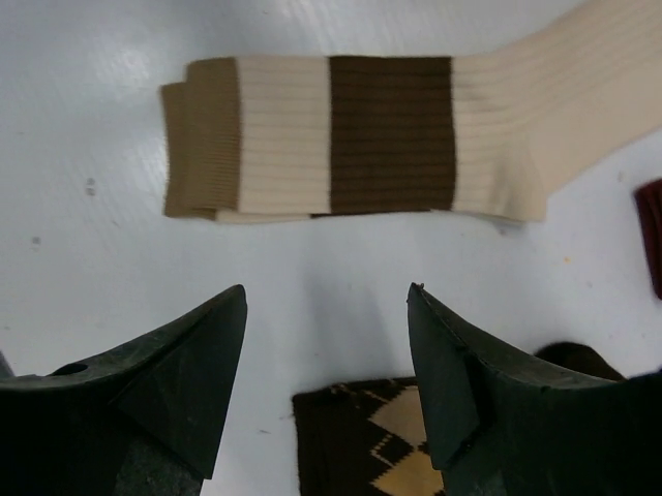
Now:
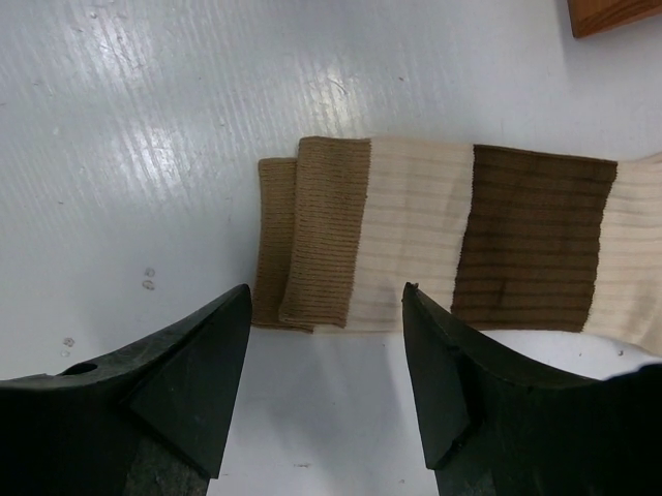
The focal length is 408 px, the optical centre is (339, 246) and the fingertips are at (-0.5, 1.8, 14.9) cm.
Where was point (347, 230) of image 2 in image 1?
[229, 132]
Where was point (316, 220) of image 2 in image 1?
[204, 126]
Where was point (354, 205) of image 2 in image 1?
[232, 112]
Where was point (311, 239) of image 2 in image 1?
[202, 140]
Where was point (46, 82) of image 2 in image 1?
out of view
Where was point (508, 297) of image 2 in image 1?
[379, 180]
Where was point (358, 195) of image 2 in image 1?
[235, 104]
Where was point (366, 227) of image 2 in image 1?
[246, 129]
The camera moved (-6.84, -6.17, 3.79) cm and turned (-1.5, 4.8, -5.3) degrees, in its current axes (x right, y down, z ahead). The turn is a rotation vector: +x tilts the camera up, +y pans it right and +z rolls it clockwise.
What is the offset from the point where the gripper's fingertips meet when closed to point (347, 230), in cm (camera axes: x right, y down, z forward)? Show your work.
Same point in image 1: (229, 132)
Lens distortion: small
Corrected for the turn = (229, 132) rotated by (1.5, -4.8, 5.3) degrees = (202, 106)
Parallax in x = 202 - 347 = -145 px
Pixels from centre = 202 - 339 = -137 px
Depth = (focal length × move right - pixels from centre × move ahead) / parallax = (408 × (-6.84) - (-137) × 3.79) / (-145) = (-2790.72 - (-519.23)) / (-145) = -2271.49 / (-145) = 15.7 cm
Right of the camera = (x - centre x) × depth / focal length = (347 - 339) × 15.7 / 408 = 0.3 cm
Down from the camera = (y - centre y) × depth / focal length = (230 - 246) × 15.7 / 408 = -0.6 cm
From the fingertips = (right, down, depth) - fingertips = (0.3, -0.6, 15.7) - (-0.5, 1.8, 14.9) = (0.8, -2.4, 0.8) cm
Between the fingers? no
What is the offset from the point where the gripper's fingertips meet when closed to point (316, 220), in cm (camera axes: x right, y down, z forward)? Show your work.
Same point in image 1: (204, 126)
Lens distortion: small
Corrected for the turn = (204, 126) rotated by (1.5, -4.8, 5.3) degrees = (176, 96)
Parallax in x = 176 - 316 = -140 px
Pixels from centre = 176 - 339 = -163 px
Depth = (focal length × move right - pixels from centre × move ahead) / parallax = (408 × (-6.84) - (-163) × 3.79) / (-140) = (-2790.72 - (-617.77)) / (-140) = -2172.95 / (-140) = 15.5 cm
Right of the camera = (x - centre x) × depth / focal length = (316 - 339) × 15.5 / 408 = -0.9 cm
Down from the camera = (y - centre y) × depth / focal length = (220 - 246) × 15.5 / 408 = -1.0 cm
From the fingertips = (right, down, depth) - fingertips = (-0.9, -1.0, 15.5) - (-0.5, 1.8, 14.9) = (-0.4, -2.8, 0.6) cm
Between the fingers? no
